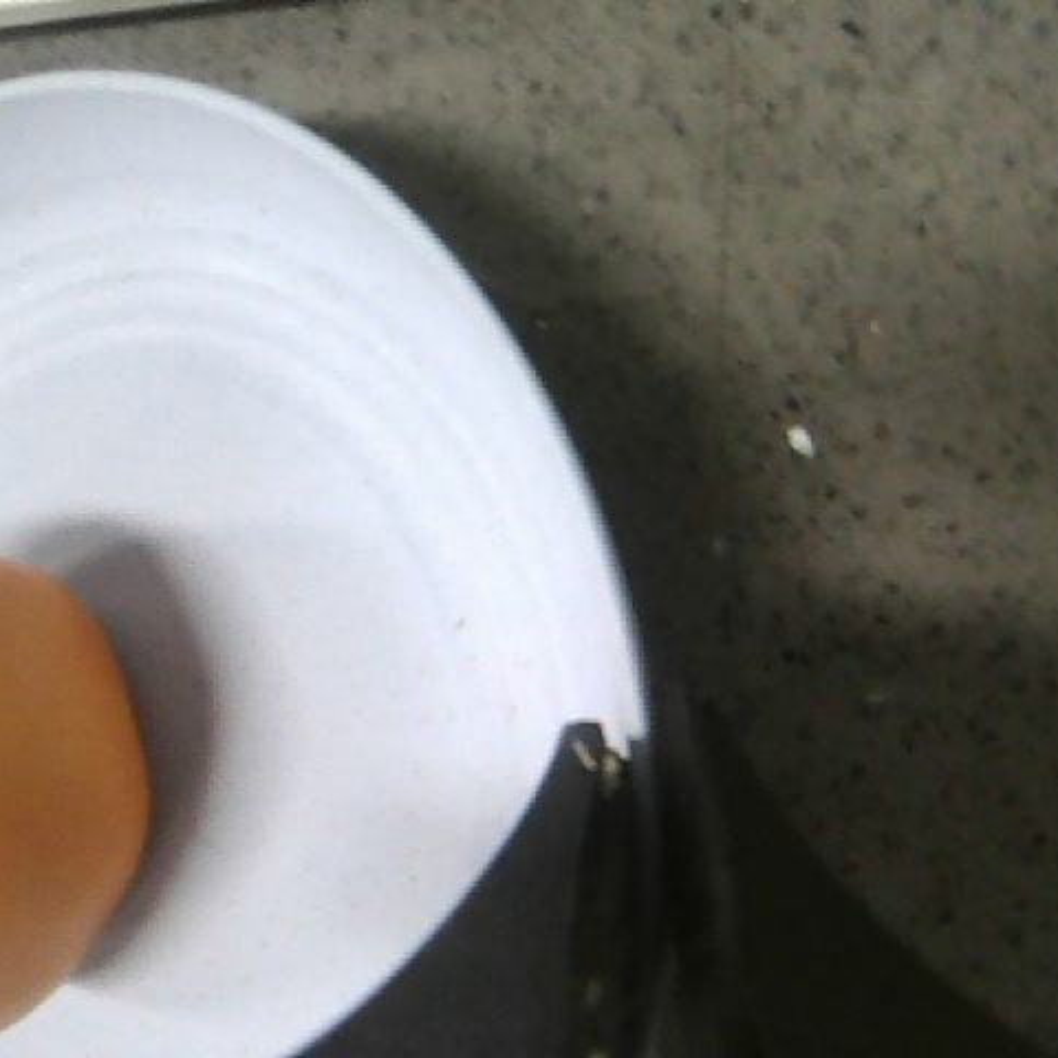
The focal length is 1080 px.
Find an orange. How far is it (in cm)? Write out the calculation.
Position in the image: (38, 776)
Edge pixels: (38, 571), (38, 1001)
Size in the image = 1001 - 571 = 430 px
Real size ≈ 6.1 cm
Distance from the camera = focal length · real size / size in the image = 1080 · 6.1 / 430 = 15.3 cm
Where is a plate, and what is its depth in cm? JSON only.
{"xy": [228, 397], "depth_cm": 17.7}
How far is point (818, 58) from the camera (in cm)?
16.7
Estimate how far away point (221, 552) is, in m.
0.175
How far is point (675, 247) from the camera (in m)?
0.170
